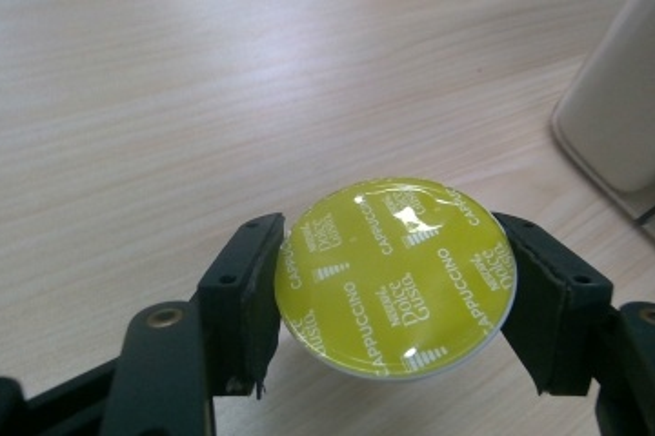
How far should the jaws open to grab the round yellow-green foil-topped coffee capsule near 397,271?
(A) 318 millimeters (B) 169 millimeters (C) 48 millimeters (D) 90 millimeters
(C)
camera to the round yellow-green foil-topped coffee capsule near 397,271 distance pls
(A) 137 millimeters (B) 76 millimeters
(B)
